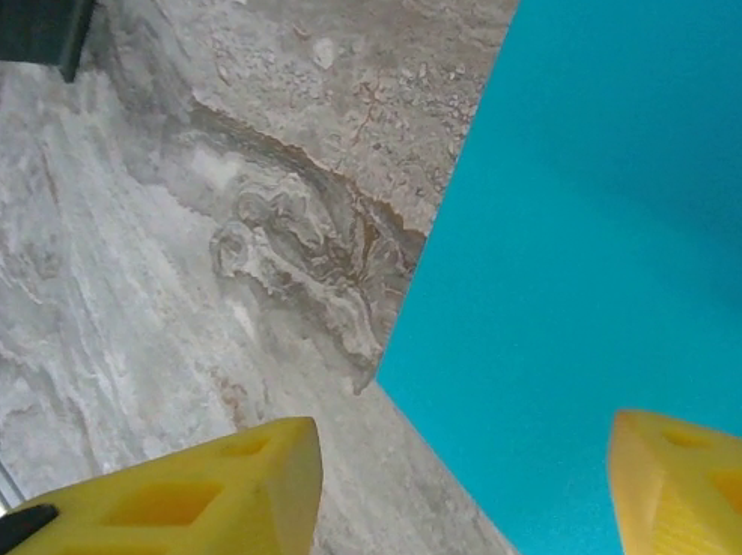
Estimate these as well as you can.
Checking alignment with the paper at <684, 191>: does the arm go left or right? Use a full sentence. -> From the hand's current position, the paper at <684, 191> is to the right.
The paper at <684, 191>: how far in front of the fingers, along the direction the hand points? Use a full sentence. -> Projected onto the approach axis, the distance from the fingertips to the paper at <684, 191> comes to 44 millimetres.
